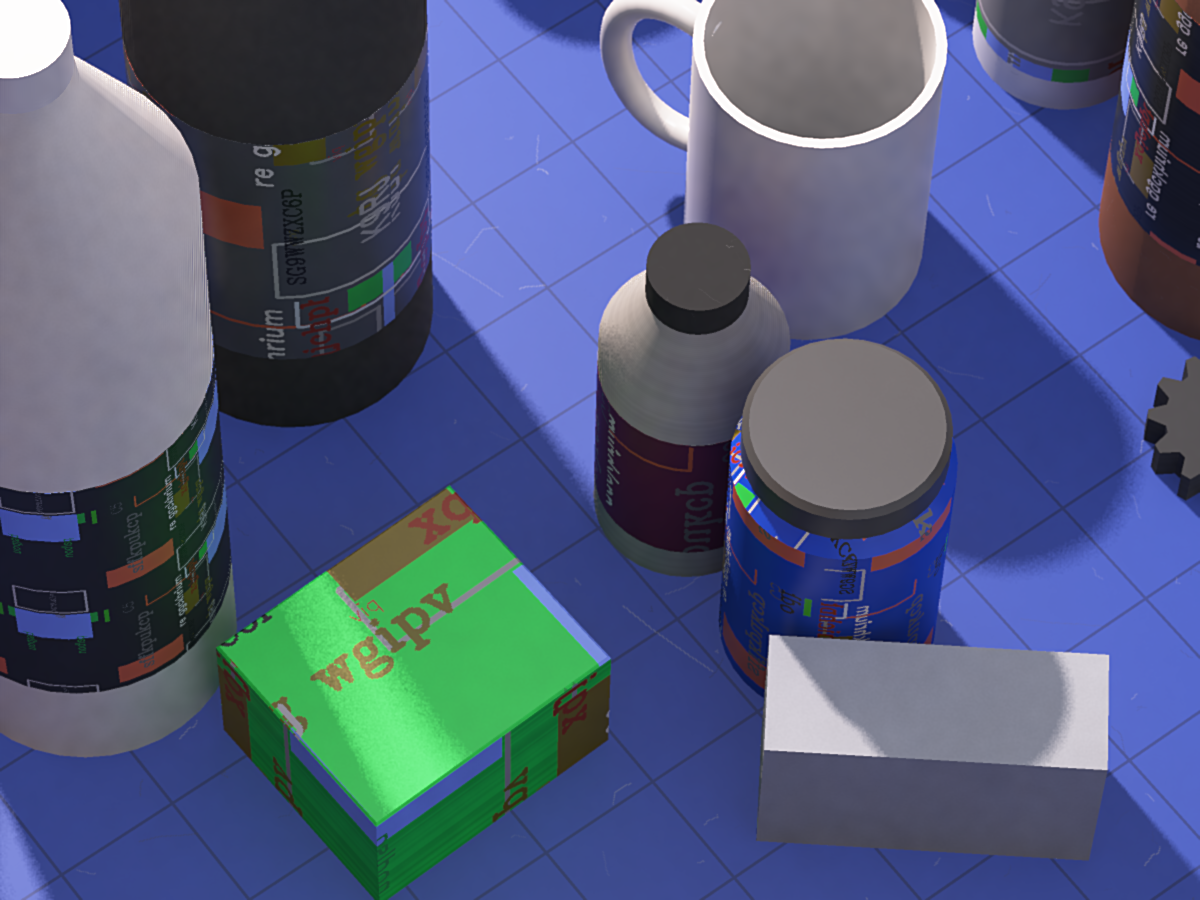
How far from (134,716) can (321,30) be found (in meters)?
0.227

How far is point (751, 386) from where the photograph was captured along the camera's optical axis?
1.567 metres

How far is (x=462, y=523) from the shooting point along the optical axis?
62.69 inches

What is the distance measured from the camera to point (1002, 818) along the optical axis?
1.577m

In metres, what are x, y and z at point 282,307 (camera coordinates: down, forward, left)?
(-0.042, 1.610, 0.094)

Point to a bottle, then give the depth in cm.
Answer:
[678, 396], 156.3 cm

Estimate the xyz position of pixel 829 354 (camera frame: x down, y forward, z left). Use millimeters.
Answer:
(-27, 1544, -65)

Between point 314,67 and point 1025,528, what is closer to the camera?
point 314,67

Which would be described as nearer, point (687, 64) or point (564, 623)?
point (564, 623)

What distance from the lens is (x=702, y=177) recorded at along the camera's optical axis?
64.89 inches

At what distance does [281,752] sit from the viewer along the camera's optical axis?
157.7 centimetres

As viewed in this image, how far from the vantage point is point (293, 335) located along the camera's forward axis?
1.624 m

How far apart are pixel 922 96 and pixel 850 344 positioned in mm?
100

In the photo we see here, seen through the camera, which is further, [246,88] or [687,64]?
[687,64]

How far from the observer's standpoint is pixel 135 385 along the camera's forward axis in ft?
4.743

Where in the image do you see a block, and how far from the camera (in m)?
(932, 747), 1.550 m

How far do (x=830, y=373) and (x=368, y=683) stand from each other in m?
0.161

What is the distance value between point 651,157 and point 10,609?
29.5 centimetres

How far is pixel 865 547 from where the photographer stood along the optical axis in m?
1.532
